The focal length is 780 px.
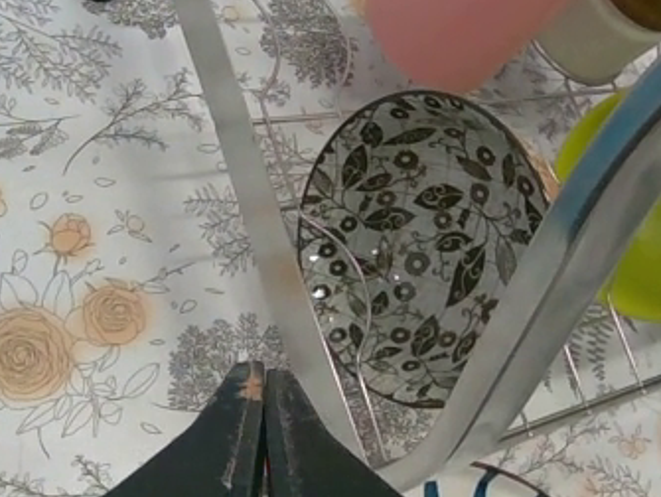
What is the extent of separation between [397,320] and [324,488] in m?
0.25

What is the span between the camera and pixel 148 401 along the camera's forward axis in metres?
0.32

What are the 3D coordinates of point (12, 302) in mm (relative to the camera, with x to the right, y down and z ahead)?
(-130, 22, 306)

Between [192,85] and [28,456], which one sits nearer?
[28,456]

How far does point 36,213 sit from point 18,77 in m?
0.07

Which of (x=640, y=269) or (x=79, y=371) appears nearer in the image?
(x=79, y=371)

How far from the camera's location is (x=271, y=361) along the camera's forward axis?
0.35m

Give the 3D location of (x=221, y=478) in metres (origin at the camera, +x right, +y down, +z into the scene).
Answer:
(-0.012, 0.026, 0.087)

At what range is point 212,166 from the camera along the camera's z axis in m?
0.37

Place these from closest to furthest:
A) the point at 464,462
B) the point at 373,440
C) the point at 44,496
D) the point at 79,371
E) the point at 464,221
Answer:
the point at 464,462, the point at 44,496, the point at 79,371, the point at 464,221, the point at 373,440

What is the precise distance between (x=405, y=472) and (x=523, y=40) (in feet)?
0.78

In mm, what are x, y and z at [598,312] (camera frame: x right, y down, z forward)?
(153, 37, 455)

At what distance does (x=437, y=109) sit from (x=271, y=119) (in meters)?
0.13

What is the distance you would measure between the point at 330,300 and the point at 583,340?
0.597 ft

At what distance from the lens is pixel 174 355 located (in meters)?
0.33

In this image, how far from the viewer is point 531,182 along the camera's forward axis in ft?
0.98

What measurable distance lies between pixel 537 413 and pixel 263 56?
236mm

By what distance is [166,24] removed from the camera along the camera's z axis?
39.0 centimetres

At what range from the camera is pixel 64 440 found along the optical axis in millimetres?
296

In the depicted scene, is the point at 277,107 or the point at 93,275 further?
the point at 277,107

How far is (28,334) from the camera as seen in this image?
30.5 cm

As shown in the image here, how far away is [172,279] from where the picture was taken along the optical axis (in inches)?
13.48

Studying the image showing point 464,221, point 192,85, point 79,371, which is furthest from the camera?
point 192,85
